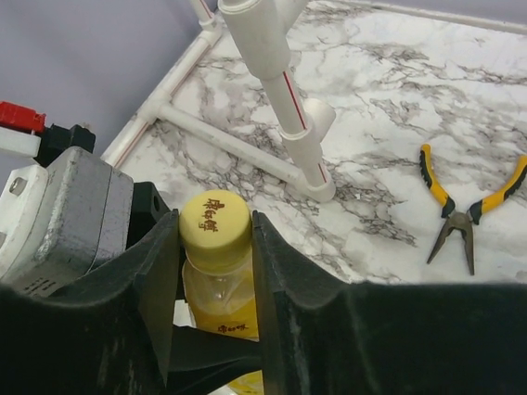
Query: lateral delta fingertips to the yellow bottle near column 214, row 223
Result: left: 0.001 m
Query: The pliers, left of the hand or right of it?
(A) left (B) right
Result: (B)
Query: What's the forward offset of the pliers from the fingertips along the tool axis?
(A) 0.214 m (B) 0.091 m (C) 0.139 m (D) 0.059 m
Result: (C)
